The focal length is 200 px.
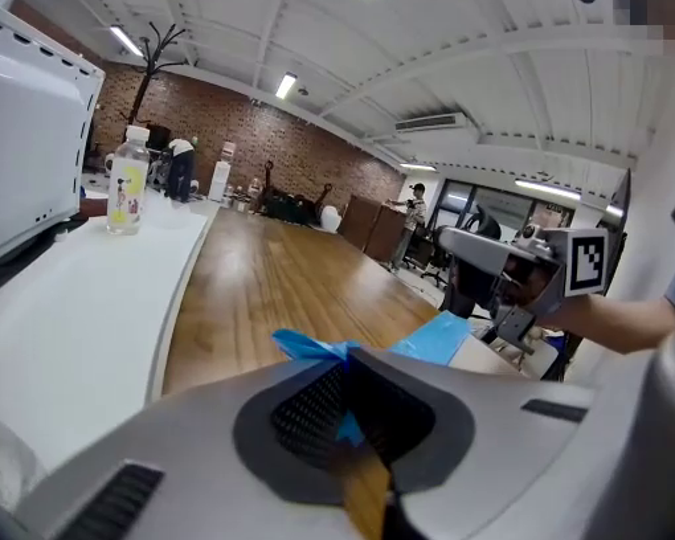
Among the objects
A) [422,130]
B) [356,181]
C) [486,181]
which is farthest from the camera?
[356,181]

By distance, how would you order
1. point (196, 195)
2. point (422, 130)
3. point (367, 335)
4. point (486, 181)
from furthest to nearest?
point (486, 181), point (196, 195), point (422, 130), point (367, 335)

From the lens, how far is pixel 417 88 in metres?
2.067

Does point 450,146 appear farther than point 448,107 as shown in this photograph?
Yes

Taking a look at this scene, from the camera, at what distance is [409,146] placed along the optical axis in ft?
13.515

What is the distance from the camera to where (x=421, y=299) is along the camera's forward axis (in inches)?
22.42

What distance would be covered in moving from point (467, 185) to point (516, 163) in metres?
1.857

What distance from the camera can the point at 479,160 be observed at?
11.212 ft

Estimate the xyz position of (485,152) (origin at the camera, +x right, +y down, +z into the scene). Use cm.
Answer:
(288.0, -222.7, 294.5)

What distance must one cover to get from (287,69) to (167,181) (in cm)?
288.3

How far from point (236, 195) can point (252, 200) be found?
33.0 centimetres

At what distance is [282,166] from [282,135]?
0.702 m

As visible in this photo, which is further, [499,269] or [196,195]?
[196,195]

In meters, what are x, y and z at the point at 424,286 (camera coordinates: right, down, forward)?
(1.558, 0.315, 3.440)

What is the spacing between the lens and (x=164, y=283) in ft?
0.695

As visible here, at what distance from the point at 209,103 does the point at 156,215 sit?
4.678 metres

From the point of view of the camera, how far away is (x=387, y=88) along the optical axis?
233.1 cm

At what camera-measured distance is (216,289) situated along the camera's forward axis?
291 millimetres

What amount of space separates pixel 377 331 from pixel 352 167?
5.444 meters

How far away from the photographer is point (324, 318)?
1.105 feet

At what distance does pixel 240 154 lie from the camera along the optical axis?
3.639 meters

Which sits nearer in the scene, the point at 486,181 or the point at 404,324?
the point at 404,324

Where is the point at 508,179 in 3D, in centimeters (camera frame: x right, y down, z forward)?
(387.4, -196.7, 336.9)
